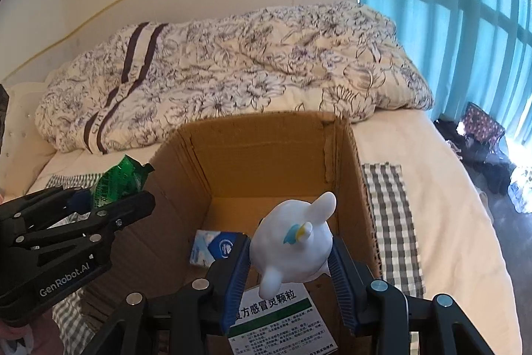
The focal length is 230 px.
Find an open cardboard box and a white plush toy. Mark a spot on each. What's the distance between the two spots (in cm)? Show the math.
Open cardboard box: at (260, 141), depth: about 28.8 cm
White plush toy: at (296, 245), depth: about 9.3 cm
Difference in the image plane: about 8.8 cm
Depth difference = 28.8 - 9.3 = 19.5 cm
Total distance = sqrt(difference in the image plane^2 + depth difference^2) = sqrt(8.8^2 + 19.5^2) = 21.4 cm
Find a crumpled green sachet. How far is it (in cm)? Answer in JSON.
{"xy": [118, 180], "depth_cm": 11.5}
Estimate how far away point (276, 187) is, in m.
0.343
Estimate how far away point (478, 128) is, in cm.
122.4
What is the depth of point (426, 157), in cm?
39.3
